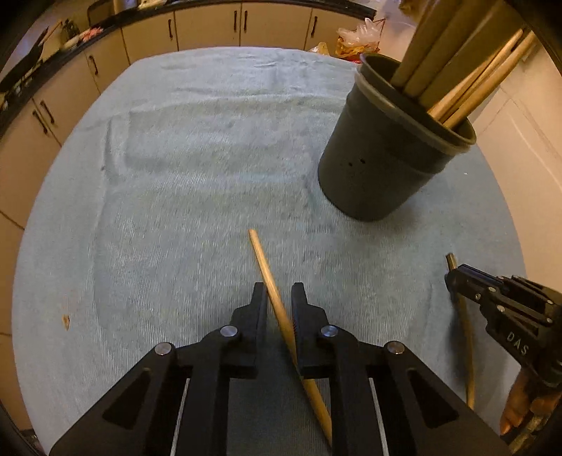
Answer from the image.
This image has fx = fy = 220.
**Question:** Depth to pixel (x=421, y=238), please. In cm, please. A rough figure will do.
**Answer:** Around 16 centimeters.

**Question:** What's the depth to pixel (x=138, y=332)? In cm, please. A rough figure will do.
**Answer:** Maybe 10 centimeters.

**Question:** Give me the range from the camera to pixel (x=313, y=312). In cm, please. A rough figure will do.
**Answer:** It's roughly 9 centimeters from the lens.

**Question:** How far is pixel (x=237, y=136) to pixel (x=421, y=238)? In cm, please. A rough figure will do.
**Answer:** They're about 18 centimeters apart.

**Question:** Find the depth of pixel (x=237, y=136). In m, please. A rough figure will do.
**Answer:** Depth: 0.17 meters.

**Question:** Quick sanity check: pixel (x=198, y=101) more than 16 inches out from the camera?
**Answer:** No

